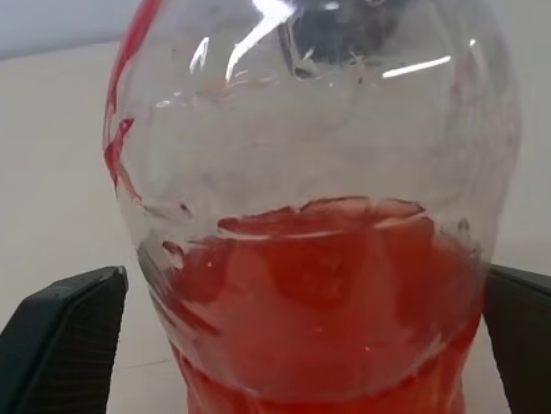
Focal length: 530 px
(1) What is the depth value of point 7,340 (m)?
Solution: I'd estimate 0.066 m.
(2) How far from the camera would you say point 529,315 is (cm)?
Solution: Somewhere near 8.3 cm.
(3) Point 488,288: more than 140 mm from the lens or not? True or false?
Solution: false
